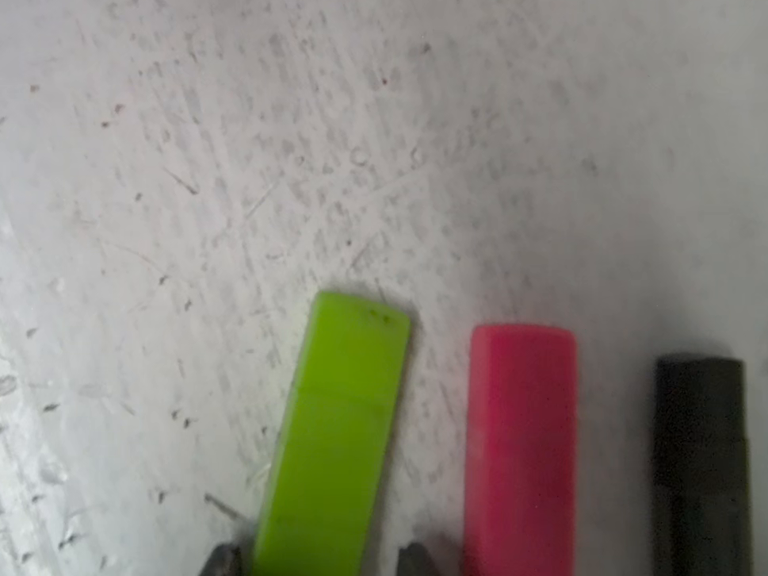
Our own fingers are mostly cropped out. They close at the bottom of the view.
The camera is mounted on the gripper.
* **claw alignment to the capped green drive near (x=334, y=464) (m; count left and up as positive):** [+0.00, +0.02]
